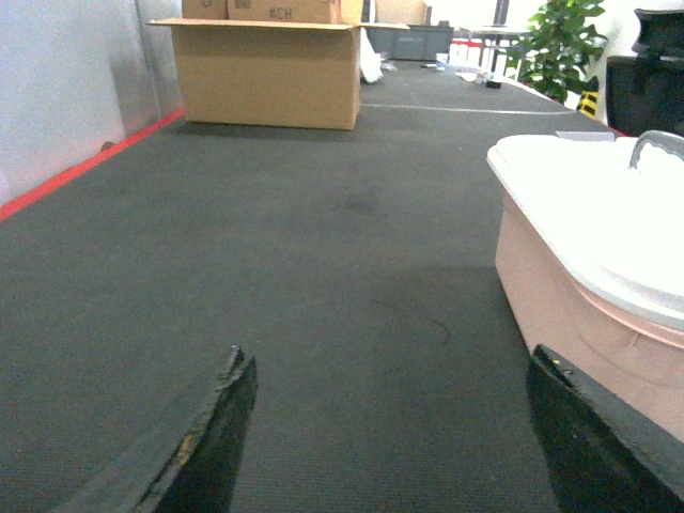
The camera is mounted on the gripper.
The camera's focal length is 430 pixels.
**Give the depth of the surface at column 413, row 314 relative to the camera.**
Approx. 465 millimeters.

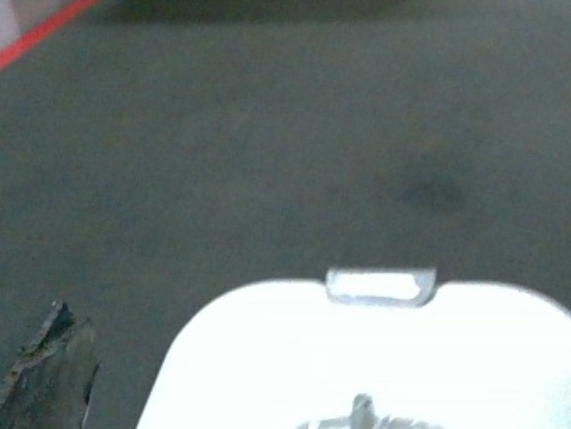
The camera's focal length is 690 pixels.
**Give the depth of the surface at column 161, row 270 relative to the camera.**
Approx. 483 millimeters.

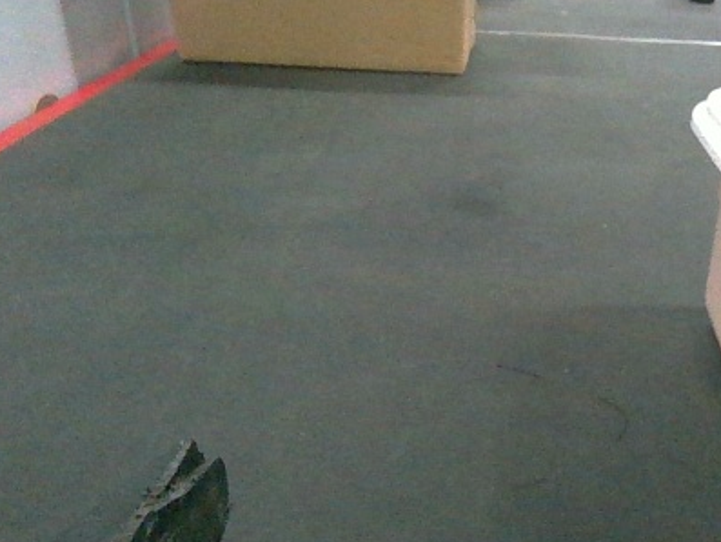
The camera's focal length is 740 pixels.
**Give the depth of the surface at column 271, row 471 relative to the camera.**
Approx. 403 millimeters.

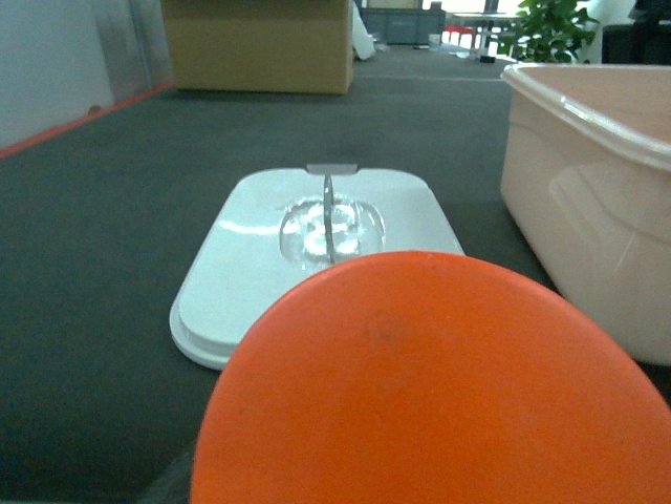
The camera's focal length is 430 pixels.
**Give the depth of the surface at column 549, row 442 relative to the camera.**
Approx. 62 millimeters.

